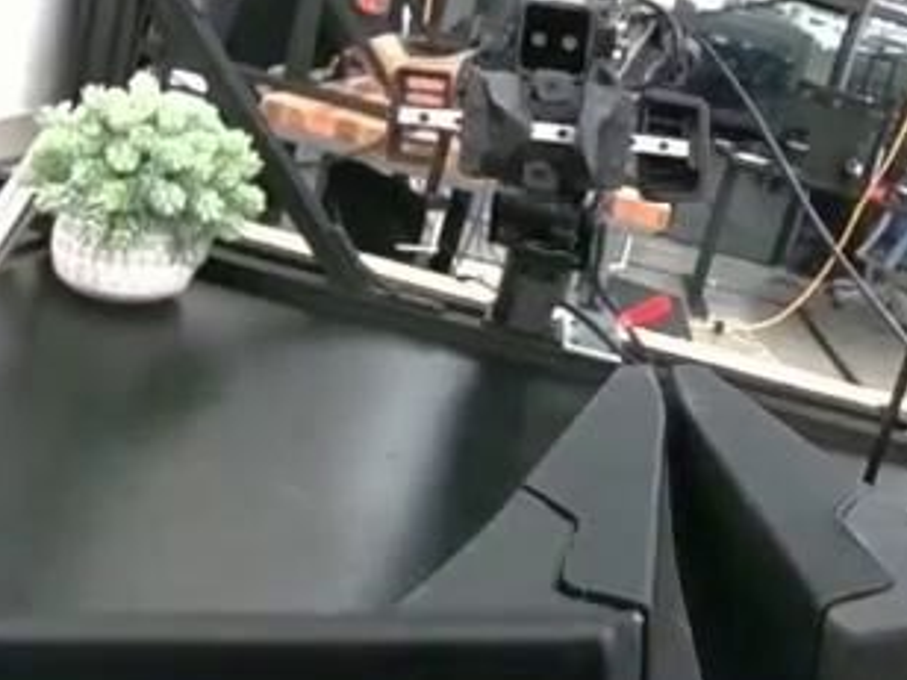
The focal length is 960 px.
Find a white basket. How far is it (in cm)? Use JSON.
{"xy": [142, 272], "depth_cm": 68.1}
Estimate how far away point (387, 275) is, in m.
0.891
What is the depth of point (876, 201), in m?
4.558
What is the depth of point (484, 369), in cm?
76.8
